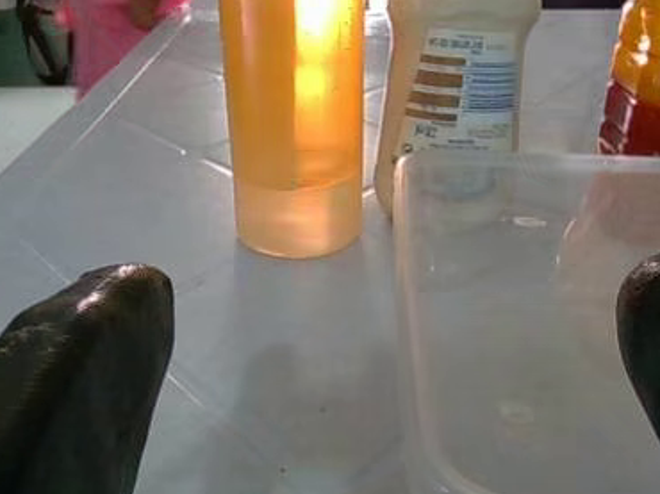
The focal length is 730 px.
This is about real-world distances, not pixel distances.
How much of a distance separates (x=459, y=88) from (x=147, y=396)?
0.214 meters

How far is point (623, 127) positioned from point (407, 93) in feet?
0.299

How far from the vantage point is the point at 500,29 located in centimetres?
26.8

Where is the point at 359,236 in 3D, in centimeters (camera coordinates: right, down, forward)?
(1.2, -0.4, 30.7)

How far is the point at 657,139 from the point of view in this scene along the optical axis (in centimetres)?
28.4

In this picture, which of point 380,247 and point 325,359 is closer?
point 325,359

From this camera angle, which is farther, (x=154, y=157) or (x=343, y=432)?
(x=154, y=157)

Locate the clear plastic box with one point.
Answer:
(562, 354)

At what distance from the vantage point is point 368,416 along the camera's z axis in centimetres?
20.8

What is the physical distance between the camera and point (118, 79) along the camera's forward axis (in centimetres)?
54.6

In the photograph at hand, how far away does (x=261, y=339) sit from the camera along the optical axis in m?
0.244

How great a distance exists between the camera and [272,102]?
0.872ft

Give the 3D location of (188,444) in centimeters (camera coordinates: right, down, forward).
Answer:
(-3.9, 5.4, 19.9)

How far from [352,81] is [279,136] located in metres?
0.034

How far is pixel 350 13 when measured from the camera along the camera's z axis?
0.853 feet

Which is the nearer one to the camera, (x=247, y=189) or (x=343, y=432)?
(x=343, y=432)

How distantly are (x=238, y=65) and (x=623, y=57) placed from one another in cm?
15.7

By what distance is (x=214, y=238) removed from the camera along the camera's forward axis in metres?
0.312

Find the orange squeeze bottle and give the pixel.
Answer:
[289,34]
